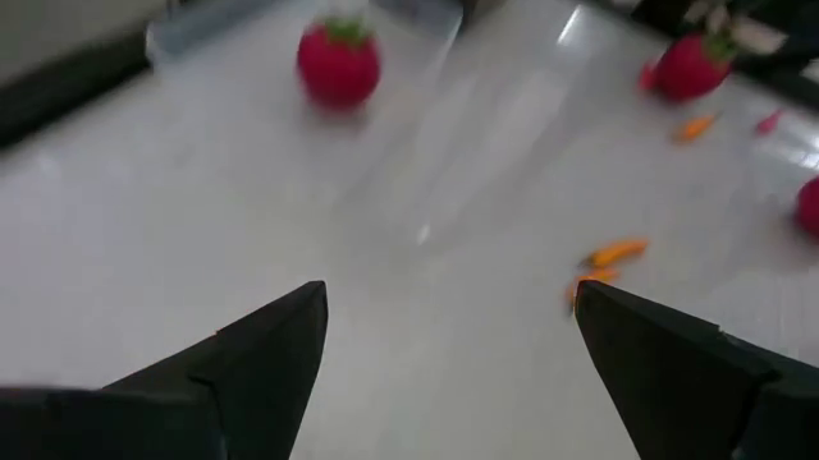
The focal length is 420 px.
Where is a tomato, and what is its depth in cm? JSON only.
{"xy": [337, 59], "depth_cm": 31.0}
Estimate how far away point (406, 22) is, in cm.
44.4
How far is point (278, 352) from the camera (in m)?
0.078
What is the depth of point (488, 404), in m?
0.250
